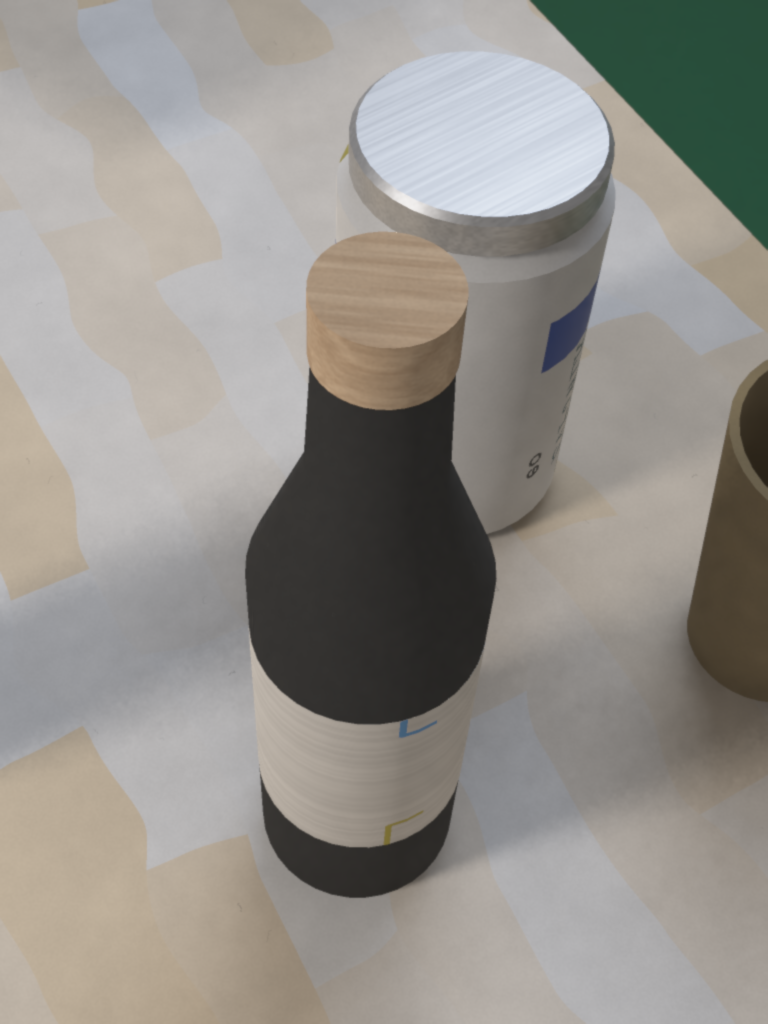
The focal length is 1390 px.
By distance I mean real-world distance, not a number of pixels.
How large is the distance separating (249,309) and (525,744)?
0.219m

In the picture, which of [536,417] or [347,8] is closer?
[536,417]

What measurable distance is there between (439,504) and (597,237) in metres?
0.145

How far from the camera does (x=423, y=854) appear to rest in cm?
41.8

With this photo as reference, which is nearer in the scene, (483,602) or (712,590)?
(483,602)

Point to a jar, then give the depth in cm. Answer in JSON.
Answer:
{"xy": [513, 233], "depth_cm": 38.6}

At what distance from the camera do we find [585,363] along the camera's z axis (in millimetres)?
559

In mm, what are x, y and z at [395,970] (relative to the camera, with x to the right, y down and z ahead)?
(3, 136, 414)

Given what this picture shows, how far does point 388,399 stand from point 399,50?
46.1 centimetres

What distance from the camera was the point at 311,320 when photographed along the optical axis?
0.256 m

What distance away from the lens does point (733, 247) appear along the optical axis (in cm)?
60.2

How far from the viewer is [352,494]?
11.18 inches

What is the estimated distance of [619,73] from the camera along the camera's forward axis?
6.612ft

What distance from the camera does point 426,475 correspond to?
0.283 m

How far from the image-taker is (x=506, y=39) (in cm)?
68.2

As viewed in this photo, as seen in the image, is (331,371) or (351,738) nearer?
(331,371)

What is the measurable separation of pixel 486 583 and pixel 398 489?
5.1cm

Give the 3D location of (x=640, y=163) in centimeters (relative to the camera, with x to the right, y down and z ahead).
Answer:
(11.6, -15.8, 63.2)
